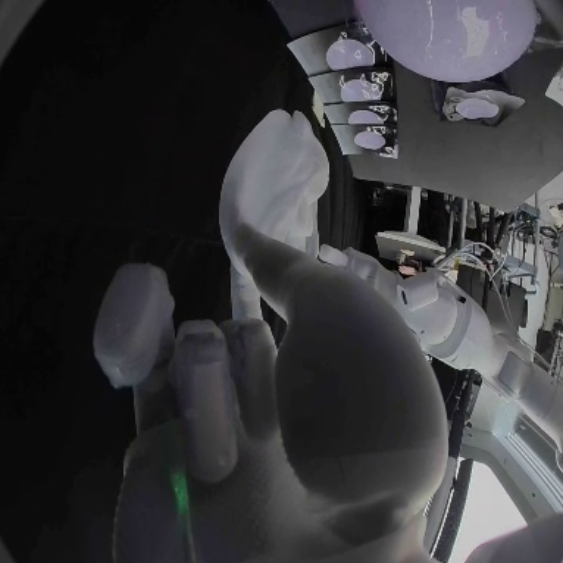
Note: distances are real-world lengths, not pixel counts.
**Could you work out the distance between point (371, 127) and point (359, 152)? No need to be exact. Use a full sentence.**
A string stretched from point (371, 127) to point (359, 152) would measure 10 cm.

**Camera distance of point (359, 152)? No need to be exact. Tell me briefly.**
The scene depth at point (359, 152) is 49 cm.

**When you look at this picture and think about how far things are from the camera, which would you say is nearer, point (340, 128) or point (330, 99)? Use a full sentence.**
Checking point (340, 128) against point (330, 99), the one with less depth is point (330, 99).

**How far does the camera sit from point (425, 127)? No need to be exact. Tell me briefly.**
Point (425, 127) is at a depth of 32 cm.

**What is the distance between the camera and point (371, 127)? No need to be exact. Tell me briefly.**
Point (371, 127) sits 39 cm from the camera.

